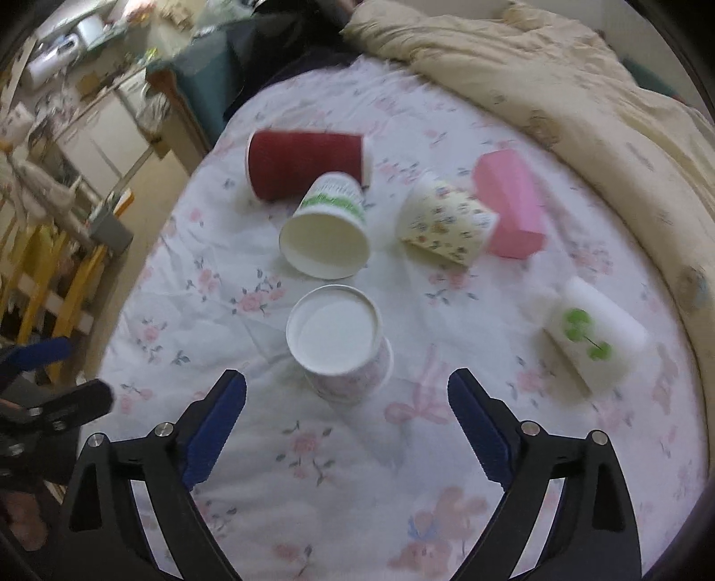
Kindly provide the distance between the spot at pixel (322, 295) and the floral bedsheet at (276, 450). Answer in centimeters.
12.6 centimeters.
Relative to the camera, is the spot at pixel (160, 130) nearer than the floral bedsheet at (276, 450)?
No.
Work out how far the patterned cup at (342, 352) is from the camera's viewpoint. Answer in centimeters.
14.3 centimeters.
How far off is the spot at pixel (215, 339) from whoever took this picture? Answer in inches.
9.1 inches.
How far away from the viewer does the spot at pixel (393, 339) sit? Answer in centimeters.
20.9 centimeters.
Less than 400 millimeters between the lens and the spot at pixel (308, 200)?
Yes.
